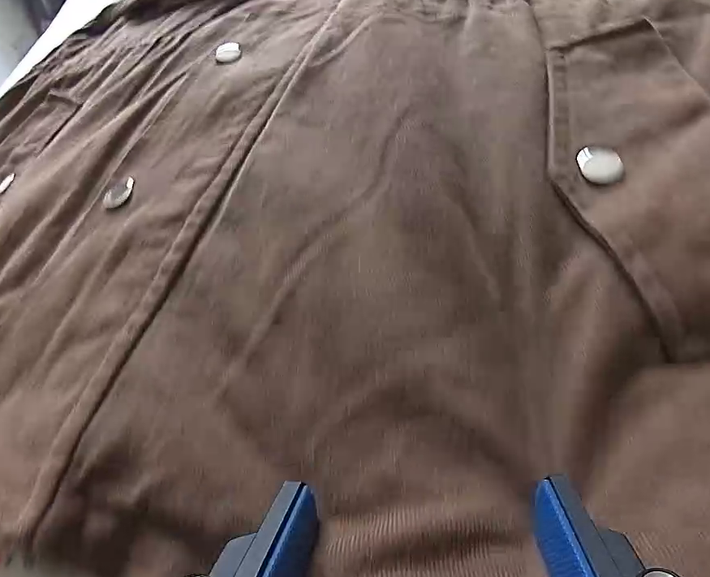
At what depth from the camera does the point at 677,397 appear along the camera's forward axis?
0.097 m

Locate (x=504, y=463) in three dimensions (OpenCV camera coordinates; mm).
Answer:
(31, 37, 99)

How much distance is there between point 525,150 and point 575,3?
0.390ft

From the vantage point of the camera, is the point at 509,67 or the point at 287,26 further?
the point at 287,26

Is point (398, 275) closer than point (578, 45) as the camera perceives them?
Yes

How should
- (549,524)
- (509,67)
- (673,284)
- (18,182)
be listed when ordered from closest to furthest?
1. (549,524)
2. (673,284)
3. (509,67)
4. (18,182)

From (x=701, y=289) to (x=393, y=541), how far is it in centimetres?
9.5

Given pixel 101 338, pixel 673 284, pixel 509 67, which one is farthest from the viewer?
pixel 509 67

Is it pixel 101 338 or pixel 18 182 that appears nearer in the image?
pixel 101 338

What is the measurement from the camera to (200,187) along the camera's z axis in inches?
6.61

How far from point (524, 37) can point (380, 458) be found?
172 millimetres

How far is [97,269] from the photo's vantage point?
15.6 centimetres

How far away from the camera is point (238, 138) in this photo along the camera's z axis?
7.09 inches

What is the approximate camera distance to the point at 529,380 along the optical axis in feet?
0.356

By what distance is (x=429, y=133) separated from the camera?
154 mm

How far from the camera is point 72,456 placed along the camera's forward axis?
0.368ft

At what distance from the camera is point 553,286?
0.393ft

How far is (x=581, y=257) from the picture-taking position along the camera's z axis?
4.73 inches

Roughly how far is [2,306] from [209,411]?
113mm

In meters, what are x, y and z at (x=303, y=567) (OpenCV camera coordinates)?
(-0.012, 0.054, 0.088)

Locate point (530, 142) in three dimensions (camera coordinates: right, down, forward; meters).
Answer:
(0.053, -0.047, 0.145)

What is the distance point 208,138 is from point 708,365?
186 millimetres

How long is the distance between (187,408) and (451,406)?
0.064 meters
